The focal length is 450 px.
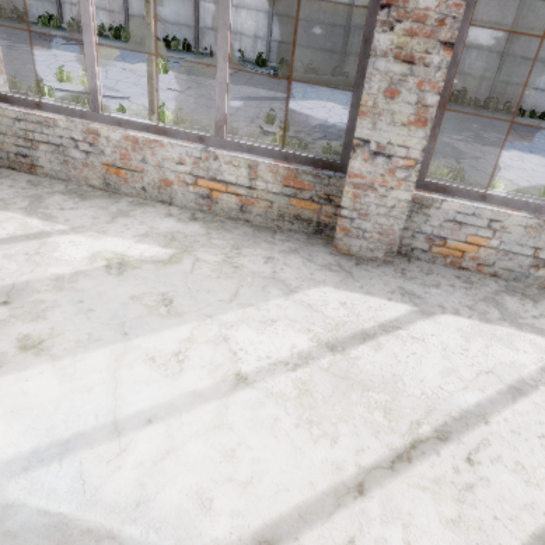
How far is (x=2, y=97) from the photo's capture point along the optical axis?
186 inches

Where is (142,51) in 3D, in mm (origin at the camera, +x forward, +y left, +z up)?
(16803, 4893, 8466)

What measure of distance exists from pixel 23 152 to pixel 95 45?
4.84 feet

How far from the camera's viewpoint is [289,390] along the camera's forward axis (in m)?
2.96

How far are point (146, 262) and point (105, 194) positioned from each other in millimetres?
1367

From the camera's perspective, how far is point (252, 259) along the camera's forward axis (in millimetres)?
4105

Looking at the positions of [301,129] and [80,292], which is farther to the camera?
[301,129]

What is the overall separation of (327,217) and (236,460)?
8.16ft

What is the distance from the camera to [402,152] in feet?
11.8

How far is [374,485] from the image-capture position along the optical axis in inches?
97.9

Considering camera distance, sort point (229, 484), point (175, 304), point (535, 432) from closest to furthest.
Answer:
point (229, 484) → point (535, 432) → point (175, 304)

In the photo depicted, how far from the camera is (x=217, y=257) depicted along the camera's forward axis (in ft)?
13.4

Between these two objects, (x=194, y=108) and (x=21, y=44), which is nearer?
(x=194, y=108)

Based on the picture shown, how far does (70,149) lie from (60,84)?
865cm

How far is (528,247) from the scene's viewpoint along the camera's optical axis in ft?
13.0

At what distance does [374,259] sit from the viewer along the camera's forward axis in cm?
425

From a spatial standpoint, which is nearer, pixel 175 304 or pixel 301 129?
pixel 175 304

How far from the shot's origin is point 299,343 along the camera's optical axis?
330 centimetres

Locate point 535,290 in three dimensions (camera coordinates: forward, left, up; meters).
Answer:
(4.11, -2.53, -0.16)

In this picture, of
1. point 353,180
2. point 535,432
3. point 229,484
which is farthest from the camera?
point 353,180

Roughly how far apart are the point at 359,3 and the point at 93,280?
53.1ft

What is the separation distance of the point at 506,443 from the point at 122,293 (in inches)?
112

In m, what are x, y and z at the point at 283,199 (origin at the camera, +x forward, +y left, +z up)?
(4.37, -0.12, 0.74)
